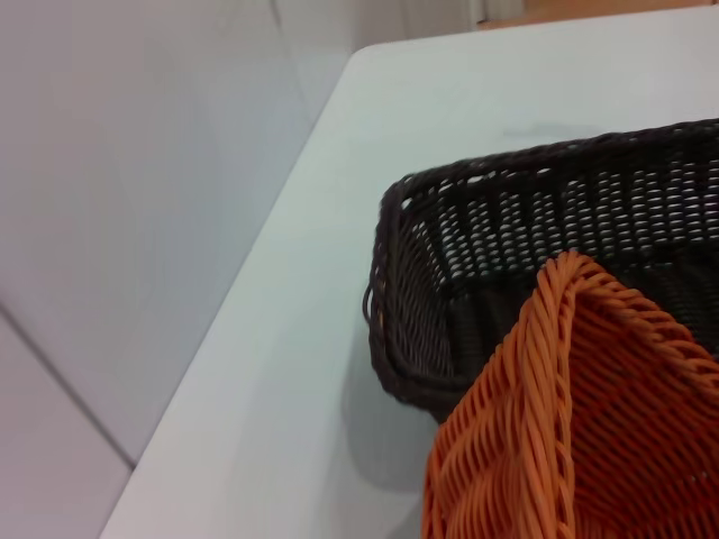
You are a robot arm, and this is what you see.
Query: Given pixel (504,115) and the brown basket located at (506,225), return the one farther from the camera. Answer in a sentence.
Result: Looking at pixel (504,115) and the brown basket located at (506,225), the one further back is pixel (504,115).
Query: Under 800 millimetres from the camera, the grey wall located at (124,225)?
Result: Yes.
Query: Depth estimate for pixel (21,157), please. Measure in mm. Tell me briefly.
Result: Pixel (21,157) has a depth from the camera of 379 millimetres.
Query: Between pixel (223,519) and pixel (349,281), which is nearer the lens? Answer in a sentence.
Result: From the camera's viewpoint, the closer of pixel (349,281) and pixel (223,519) is pixel (223,519).
Query: Checking: how far is pixel (235,313) from my camera right now in mm? Answer in a sentence.
Result: In this image, the depth of pixel (235,313) is roughly 600 millimetres.
Query: How far is the brown basket located at (506,225) located from the grey wall located at (124,225) in mm? Answer in a sentence.
Result: distance from the brown basket located at (506,225) to the grey wall located at (124,225) is roughly 278 millimetres
Query: How far into the scene is pixel (566,248), counting from the camera in mm? Answer in a sentence.
Result: Relative to the camera, pixel (566,248) sits at a depth of 527 millimetres.
Query: How far back from the lens is pixel (283,354) in mm? Tell me briefly.
Result: The camera's distance to pixel (283,354) comes out to 553 millimetres.
